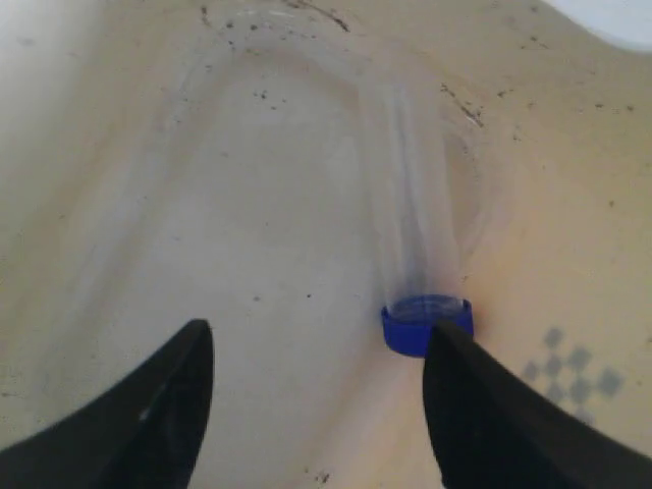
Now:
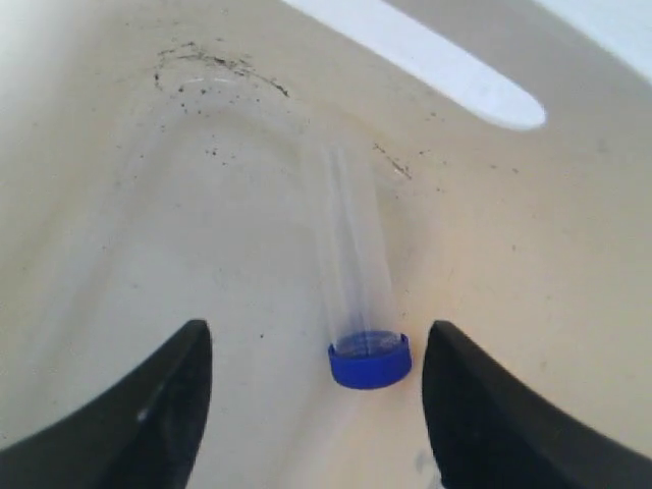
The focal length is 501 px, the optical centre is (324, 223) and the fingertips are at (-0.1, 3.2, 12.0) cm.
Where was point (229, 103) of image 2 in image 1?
[282, 40]
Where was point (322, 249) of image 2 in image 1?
[379, 203]
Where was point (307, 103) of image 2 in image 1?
[369, 39]
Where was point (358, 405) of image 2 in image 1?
[410, 375]
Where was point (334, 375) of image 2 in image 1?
[387, 340]
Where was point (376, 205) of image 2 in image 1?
[441, 155]
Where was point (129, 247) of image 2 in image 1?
[170, 197]
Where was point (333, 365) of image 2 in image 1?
[386, 329]
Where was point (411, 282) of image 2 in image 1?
[476, 243]
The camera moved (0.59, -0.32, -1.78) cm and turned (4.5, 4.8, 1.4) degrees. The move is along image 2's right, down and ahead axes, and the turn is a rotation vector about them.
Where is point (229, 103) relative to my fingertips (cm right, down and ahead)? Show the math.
Match in image 1: (282, 40)
Lens distortion: small
Without the rotation = (282, 40) rotated by (-4.5, -4.8, -1.4) degrees = (237, 83)
Shift in y = 83 - 103 = -20 px
Pixels from centre = 83 - 223 = -140 px
Depth = (focal length * move down - pixels from centre * move ahead) / shift = (501 * (-0.32) - (-140) * (-1.78)) / (-20) = (-160.32 - 249.2) / (-20) = -409.52 / (-20) = 20.5 cm
Right of the camera = (x - centre x) * depth / focal length = (229 - 324) * 20.5 / 501 = -3.9 cm
Down from the camera = (y - centre y) * depth / focal length = (103 - 223) * 20.5 / 501 = -4.9 cm
Offset = (right, down, depth) - fingertips = (-3.9, -4.9, 20.5) - (-0.1, 3.2, 12.0) = (-3.8, -8.1, 8.5) cm
If I closed now, would that point be between the fingertips? no
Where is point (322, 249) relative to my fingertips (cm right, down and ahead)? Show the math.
Match in image 1: (379, 203)
Lens distortion: small
Without the rotation = (379, 203) rotated by (-4.5, -4.8, -1.4) degrees = (337, 242)
Shift in x = 337 - 322 = 15 px
Pixels from centre = 337 - 324 = 13 px
Depth = (focal length * move right - pixels from centre * move ahead) / shift = (501 * 0.59 - 13 * (-1.78)) / 15 = (295.59 - (-23.14)) / 15 = 318.73 / 15 = 21.2 cm
Right of the camera = (x - centre x) * depth / focal length = (322 - 324) * 21.2 / 501 = -0.1 cm
Down from the camera = (y - centre y) * depth / focal length = (249 - 223) * 21.2 / 501 = 1.1 cm
Offset = (right, down, depth) - fingertips = (-0.1, 1.1, 21.2) - (-0.1, 3.2, 12.0) = (0.0, -2.1, 9.2) cm
If I closed now, would that point be between the fingertips? no
